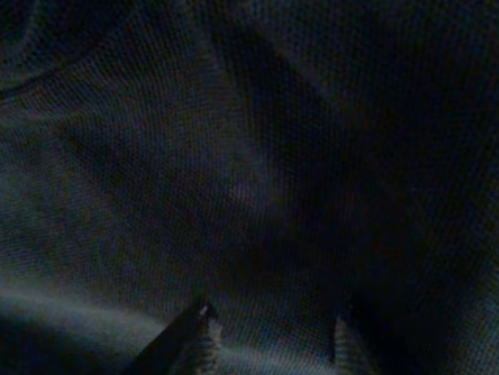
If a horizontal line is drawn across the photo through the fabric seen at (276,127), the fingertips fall below it.
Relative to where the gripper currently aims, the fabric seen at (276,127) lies 0.1 centimetres to the right and 5.1 centimetres up.
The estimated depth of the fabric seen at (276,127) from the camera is 6.3 centimetres.
